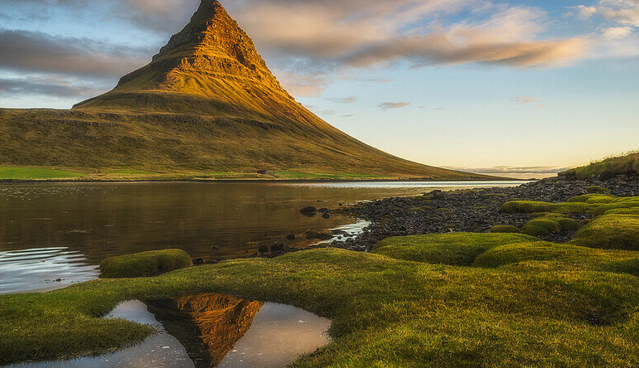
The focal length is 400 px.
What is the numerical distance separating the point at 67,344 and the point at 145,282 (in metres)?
6.81

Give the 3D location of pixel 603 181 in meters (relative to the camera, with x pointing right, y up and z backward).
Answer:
(49.30, 0.45, -69.54)

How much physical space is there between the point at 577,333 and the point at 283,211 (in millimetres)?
54204

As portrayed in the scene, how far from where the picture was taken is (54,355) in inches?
474

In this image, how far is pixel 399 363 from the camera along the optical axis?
29.5 feet

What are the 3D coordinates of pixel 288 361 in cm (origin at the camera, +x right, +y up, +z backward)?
(-87, -505, -1148)

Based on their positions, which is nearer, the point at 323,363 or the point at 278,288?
the point at 323,363

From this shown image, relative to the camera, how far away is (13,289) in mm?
21054

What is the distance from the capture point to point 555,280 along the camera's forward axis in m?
14.9

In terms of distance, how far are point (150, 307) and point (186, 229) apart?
27.8m

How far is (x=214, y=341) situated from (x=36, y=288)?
14.1 metres

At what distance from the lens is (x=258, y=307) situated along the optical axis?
53.5 feet

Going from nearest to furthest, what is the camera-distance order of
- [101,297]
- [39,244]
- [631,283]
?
[631,283]
[101,297]
[39,244]

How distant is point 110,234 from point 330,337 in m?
33.3

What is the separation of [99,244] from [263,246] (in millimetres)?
14616

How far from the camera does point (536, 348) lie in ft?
30.2

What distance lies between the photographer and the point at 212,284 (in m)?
19.0

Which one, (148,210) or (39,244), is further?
(148,210)

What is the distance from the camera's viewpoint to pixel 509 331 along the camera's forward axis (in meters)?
10.3

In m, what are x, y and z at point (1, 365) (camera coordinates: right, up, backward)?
(-8.86, -5.07, -11.32)

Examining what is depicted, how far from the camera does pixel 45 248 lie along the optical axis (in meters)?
32.7

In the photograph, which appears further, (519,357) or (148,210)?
(148,210)

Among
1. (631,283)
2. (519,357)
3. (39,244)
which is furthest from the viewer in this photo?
(39,244)
